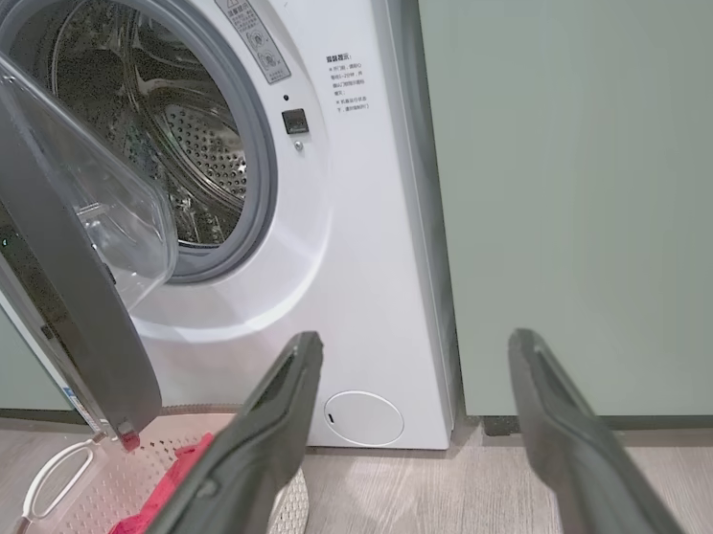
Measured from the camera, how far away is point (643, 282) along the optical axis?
1.578 ft

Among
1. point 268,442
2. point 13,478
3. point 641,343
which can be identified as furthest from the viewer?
point 13,478

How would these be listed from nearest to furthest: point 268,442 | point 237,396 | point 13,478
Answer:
point 268,442 → point 237,396 → point 13,478

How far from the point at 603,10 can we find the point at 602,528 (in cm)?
44.4

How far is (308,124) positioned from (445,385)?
374 millimetres

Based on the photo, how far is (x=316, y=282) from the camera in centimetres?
56.7

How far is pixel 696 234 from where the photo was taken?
444mm

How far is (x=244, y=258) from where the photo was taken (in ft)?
1.995

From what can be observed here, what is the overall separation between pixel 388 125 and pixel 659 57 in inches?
9.60

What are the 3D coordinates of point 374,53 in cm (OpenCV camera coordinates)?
(1.7, -18.9, 43.3)

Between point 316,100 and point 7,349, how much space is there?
69.5 cm

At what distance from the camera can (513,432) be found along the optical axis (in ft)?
2.257

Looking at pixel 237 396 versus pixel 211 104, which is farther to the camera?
pixel 211 104

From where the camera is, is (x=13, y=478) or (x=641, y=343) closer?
(x=641, y=343)

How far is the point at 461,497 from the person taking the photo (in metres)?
0.622

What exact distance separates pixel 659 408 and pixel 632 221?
0.901 ft

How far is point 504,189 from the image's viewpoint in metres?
0.473

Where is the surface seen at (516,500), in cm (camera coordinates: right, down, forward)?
(21.8, 32.1, 59.8)

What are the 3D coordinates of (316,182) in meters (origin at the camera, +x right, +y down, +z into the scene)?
(-0.041, -0.090, 0.527)

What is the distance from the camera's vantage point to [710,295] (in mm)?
468

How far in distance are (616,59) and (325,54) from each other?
0.256 m

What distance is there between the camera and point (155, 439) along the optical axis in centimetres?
70.1

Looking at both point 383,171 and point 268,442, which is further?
point 383,171
